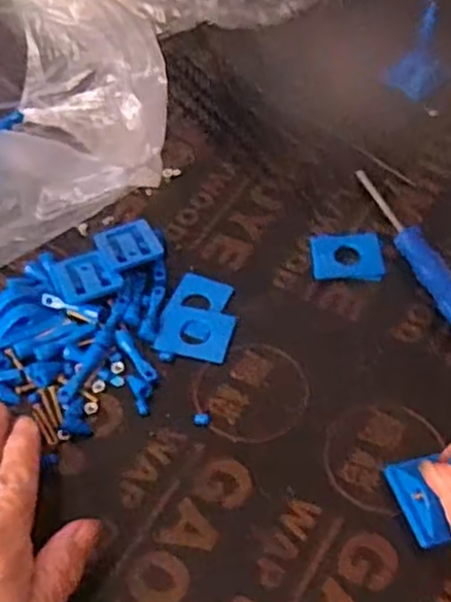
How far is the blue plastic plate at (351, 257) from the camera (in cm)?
46.1
